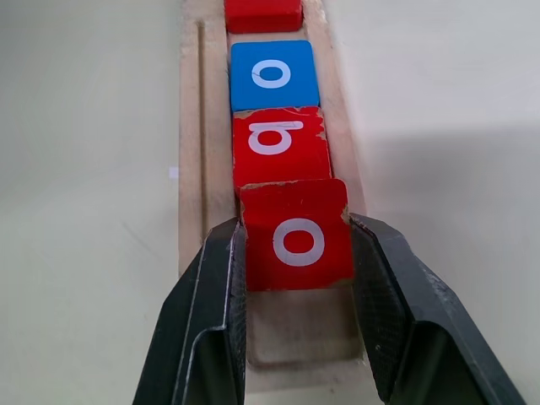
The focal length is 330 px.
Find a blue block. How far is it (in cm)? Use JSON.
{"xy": [265, 63], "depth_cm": 12.4}
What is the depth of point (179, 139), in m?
0.120
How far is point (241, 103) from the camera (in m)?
0.118
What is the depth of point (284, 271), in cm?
9.1
